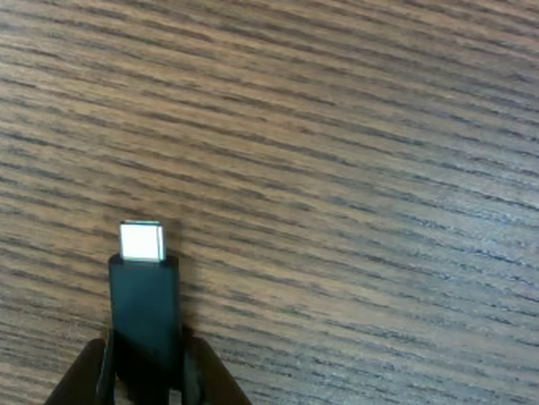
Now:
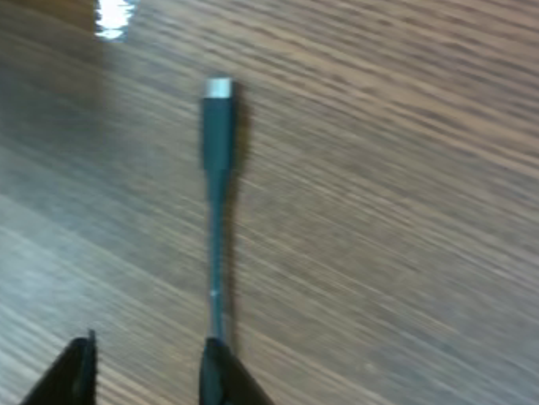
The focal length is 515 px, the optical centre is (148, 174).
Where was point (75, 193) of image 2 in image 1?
out of view
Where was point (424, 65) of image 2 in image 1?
[365, 263]
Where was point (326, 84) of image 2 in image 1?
[223, 306]
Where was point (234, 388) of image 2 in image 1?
on the gripper
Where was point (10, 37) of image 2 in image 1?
out of view
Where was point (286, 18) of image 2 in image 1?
[143, 209]
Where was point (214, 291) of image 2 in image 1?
out of view
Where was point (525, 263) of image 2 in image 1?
out of view
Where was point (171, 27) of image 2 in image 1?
out of view
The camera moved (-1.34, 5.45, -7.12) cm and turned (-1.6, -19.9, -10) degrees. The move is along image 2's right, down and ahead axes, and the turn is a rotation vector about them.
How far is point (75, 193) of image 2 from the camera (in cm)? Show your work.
Match in image 1: out of view, so can't triangulate
Depth ≈ 19.9 cm
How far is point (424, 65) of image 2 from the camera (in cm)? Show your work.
Match in image 1: (365, 263)
Lens distortion: small
With the camera's turn undone = (365, 263) rotated by (1.6, 19.9, 10) degrees = (596, 331)
Shift in y = 331 - 65 = 266 px
Pixels from centre = 331 - 174 = 157 px
Depth = (focal length * move down - pixels from centre * move ahead) / shift = (515 * 5.45 - 157 * (-7.12)) / 266 = (2806.75 - (-1117.84)) / 266 = 3924.59 / 266 = 14.8 cm
